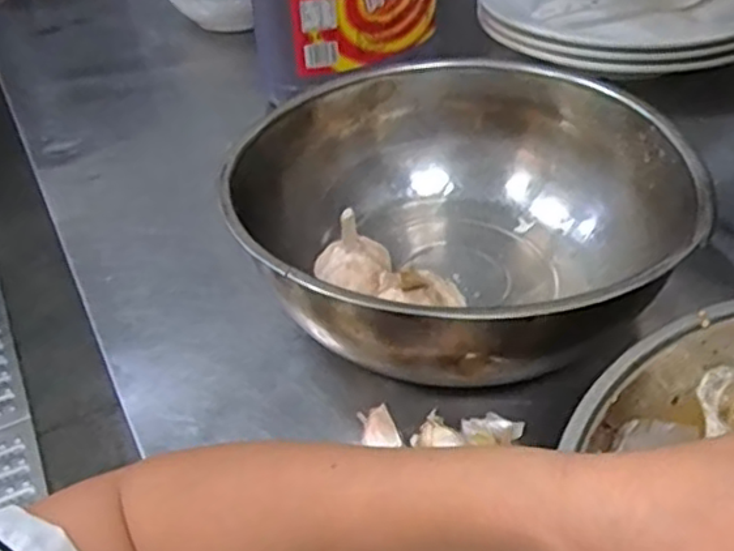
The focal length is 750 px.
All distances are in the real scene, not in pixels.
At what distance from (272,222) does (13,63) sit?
619 mm

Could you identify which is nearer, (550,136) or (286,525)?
(286,525)

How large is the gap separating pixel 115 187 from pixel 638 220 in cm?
46.3

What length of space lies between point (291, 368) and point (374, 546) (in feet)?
0.742

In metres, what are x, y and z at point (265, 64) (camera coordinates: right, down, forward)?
(-0.107, -0.222, 0.775)

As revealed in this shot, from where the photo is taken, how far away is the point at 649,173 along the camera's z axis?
509mm

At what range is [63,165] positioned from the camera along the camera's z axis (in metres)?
0.708

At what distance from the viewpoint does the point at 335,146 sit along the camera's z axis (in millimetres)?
561

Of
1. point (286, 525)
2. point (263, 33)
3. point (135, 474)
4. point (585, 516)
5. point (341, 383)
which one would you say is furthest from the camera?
point (263, 33)

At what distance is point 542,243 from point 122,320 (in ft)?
1.038

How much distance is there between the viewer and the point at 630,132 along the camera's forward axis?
19.89 inches

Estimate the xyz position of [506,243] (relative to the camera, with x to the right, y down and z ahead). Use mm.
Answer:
(105, -24, 568)

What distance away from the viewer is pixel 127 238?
619 millimetres

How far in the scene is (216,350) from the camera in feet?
1.666

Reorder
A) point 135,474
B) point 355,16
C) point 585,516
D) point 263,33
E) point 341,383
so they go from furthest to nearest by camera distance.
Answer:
point 263,33 > point 355,16 > point 341,383 > point 135,474 > point 585,516

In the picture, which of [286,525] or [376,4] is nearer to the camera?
[286,525]

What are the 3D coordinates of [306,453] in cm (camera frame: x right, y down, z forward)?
(-2.4, 7.0, 29.5)

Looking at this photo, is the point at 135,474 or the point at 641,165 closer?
the point at 135,474

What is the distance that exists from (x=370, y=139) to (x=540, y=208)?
13.9 centimetres

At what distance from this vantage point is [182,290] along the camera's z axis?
0.561 meters

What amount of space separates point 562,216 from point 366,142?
0.155 m

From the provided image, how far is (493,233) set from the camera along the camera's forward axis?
1.893ft

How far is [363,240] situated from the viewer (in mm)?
515
